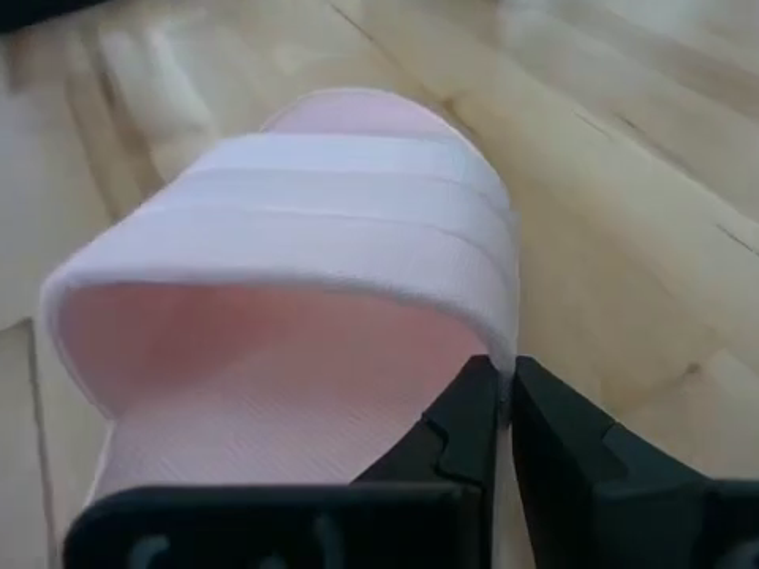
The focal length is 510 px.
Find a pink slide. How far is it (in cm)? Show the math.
Position in the image: (279, 308)
Edge pixels: (110, 427), (494, 173)
Size in the image = √((494 − 110)² + (427 − 173)²) = 460 px
Physical size ≈ 12.2 cm
Depth = focal length × physical size / size in the image = 510 × 12.2 / 460 = 13.5 cm
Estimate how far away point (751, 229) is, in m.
0.168
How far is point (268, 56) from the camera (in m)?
0.275
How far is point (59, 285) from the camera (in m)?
0.100
